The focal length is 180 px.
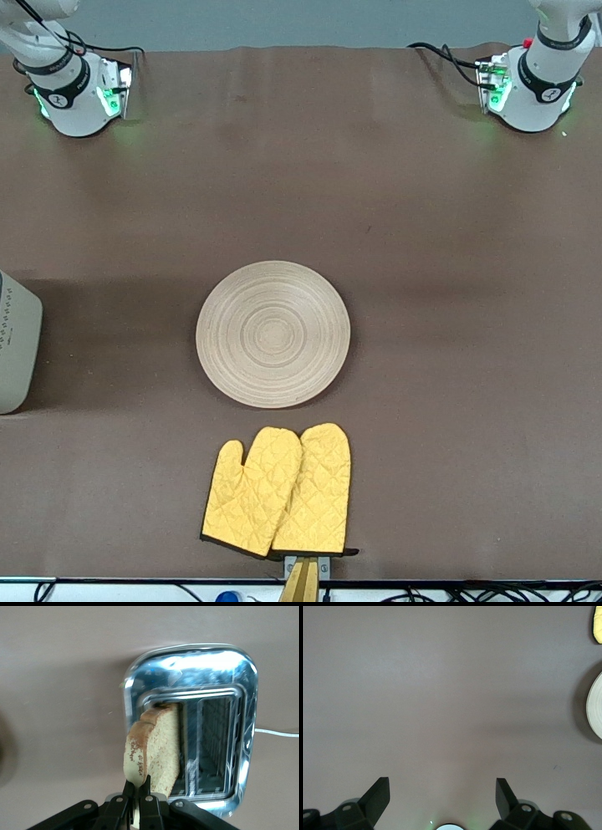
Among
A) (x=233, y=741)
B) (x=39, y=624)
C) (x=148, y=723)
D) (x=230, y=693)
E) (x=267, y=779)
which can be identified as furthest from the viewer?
(x=267, y=779)

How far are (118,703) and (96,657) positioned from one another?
0.335ft

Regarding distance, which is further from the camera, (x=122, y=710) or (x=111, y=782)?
(x=111, y=782)

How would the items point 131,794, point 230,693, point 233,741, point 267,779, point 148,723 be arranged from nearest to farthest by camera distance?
point 131,794 → point 148,723 → point 230,693 → point 233,741 → point 267,779

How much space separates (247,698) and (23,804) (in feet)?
1.983

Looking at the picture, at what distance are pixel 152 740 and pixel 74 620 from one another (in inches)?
11.76

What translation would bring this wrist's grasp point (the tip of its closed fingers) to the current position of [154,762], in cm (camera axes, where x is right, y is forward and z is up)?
(1.4, 1.1, 1.7)

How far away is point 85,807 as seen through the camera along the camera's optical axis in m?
0.107

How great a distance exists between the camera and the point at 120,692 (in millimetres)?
381

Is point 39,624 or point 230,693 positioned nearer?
point 230,693

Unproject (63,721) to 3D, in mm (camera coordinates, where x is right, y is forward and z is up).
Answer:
(-197, 405, -7)

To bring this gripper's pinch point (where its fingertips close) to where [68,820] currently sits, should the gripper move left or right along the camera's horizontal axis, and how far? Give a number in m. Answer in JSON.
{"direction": "left", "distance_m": 0.033}

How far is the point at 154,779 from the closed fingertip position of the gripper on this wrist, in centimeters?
2.2

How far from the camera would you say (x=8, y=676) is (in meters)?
0.368

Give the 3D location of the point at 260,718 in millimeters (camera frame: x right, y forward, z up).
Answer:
(248, 404, 2)

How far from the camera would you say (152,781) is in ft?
0.579

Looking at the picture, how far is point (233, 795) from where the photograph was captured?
25.2cm

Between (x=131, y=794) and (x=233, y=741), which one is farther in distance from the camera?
(x=233, y=741)

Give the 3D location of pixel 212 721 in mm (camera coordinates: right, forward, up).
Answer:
(91, 265, -5)

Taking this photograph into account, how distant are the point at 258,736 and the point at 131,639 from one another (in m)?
0.357

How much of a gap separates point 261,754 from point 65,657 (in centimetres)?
49.4

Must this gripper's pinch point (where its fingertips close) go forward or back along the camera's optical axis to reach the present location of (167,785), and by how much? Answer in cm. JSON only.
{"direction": "forward", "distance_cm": 4.5}

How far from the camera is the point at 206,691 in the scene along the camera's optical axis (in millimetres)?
196

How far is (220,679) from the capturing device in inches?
7.54

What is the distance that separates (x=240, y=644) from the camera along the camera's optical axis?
0.348 meters

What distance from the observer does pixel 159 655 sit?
7.40 inches

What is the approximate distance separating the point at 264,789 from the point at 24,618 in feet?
2.204
